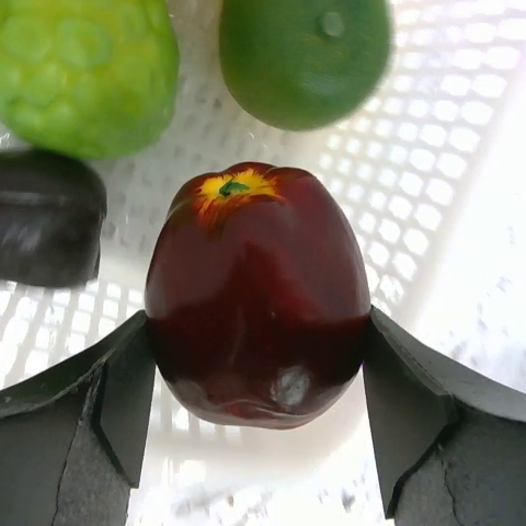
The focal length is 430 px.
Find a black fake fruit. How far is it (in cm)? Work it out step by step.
Pixel: (24, 210)
Opposite edges: (13, 281), (30, 150)
Apparent size = √((30 - 13)² + (281 - 150)²) = 132 px
True size ≈ 4.8 cm
Distance = focal length × true size / apparent size = 430 × 4.8 / 132 = 15.6 cm
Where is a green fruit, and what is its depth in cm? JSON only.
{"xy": [76, 73], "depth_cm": 13.0}
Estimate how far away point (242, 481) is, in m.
0.29
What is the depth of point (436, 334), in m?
0.30
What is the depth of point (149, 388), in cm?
13.4
